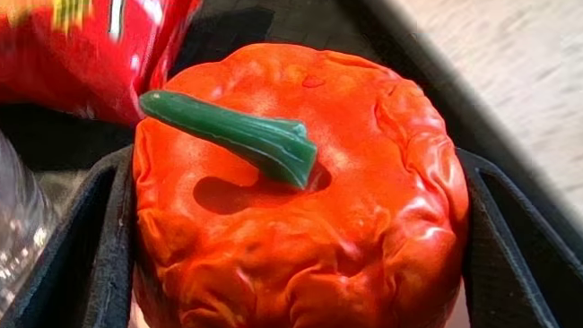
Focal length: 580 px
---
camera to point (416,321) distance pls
~9.1 centimetres
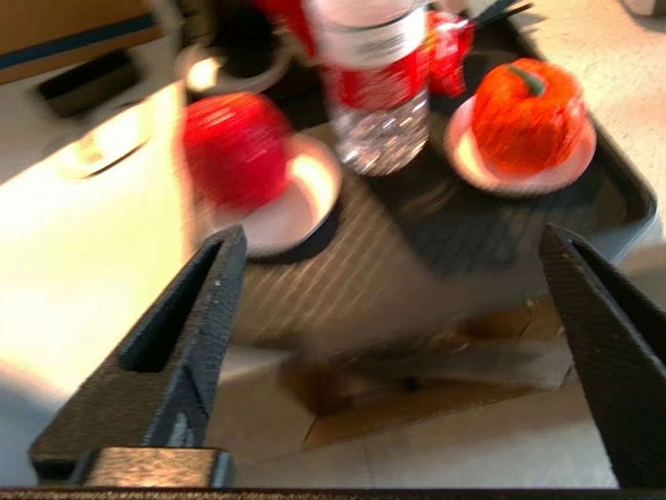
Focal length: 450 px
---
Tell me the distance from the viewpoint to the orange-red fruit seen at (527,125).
~28.5 centimetres
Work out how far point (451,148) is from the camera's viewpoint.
~33.8 centimetres
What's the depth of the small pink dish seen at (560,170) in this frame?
~30.3 centimetres
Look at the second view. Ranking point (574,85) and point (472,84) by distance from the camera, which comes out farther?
Point (472,84)
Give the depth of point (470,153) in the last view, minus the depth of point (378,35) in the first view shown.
13.3 centimetres
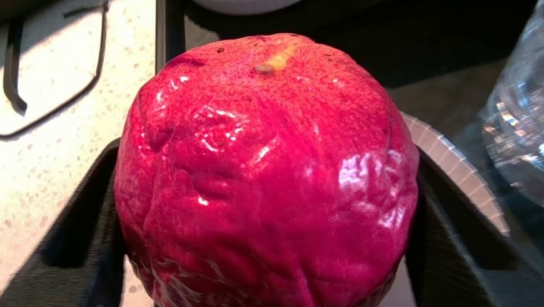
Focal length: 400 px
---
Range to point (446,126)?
~17.8 centimetres
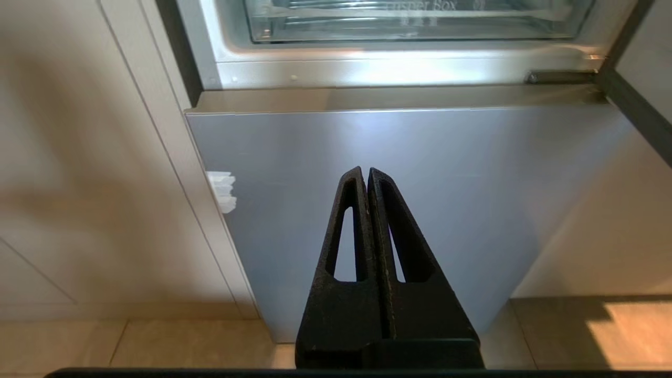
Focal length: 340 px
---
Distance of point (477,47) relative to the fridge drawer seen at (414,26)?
~8.9 centimetres
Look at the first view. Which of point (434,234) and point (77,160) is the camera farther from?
Point (77,160)
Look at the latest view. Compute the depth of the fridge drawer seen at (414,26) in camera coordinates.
~45.6 centimetres
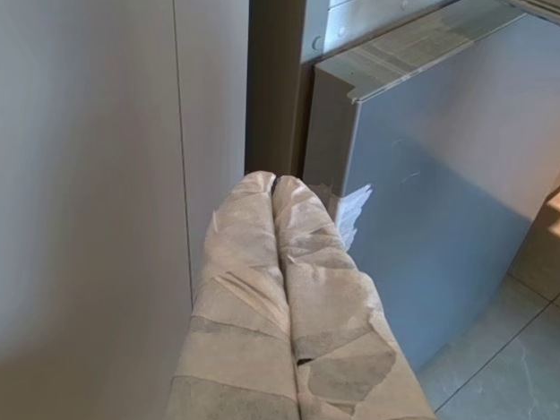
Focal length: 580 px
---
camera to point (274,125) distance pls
~50.4 centimetres
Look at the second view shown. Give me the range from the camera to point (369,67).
~26.9 centimetres
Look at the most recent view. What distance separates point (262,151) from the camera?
~53.0 centimetres
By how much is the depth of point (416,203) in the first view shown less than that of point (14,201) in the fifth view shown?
24.7 centimetres
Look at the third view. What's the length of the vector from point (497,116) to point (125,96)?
~17.5 centimetres
